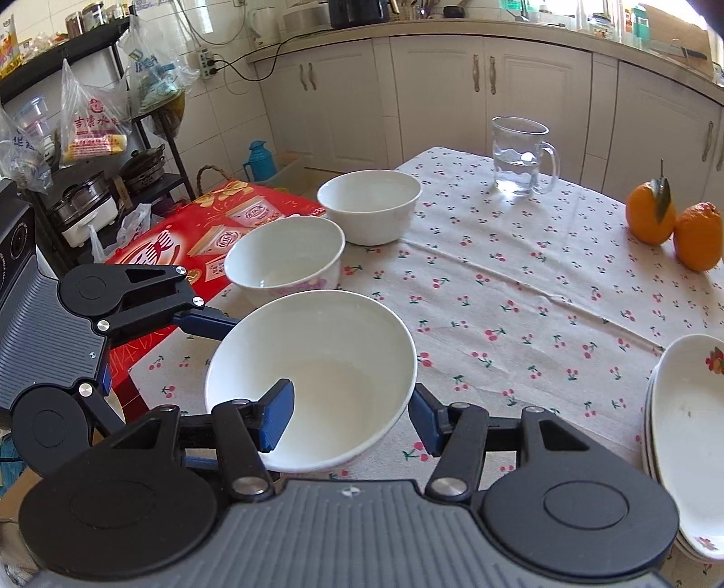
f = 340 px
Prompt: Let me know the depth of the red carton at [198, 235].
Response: 19.5 in

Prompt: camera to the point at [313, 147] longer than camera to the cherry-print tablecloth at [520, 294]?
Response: yes

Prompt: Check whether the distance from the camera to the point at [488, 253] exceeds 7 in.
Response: yes

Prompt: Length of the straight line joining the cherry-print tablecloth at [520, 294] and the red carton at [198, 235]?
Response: 18.4 in

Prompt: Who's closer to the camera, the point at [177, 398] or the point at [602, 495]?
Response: the point at [602, 495]

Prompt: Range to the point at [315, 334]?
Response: 7.3 in

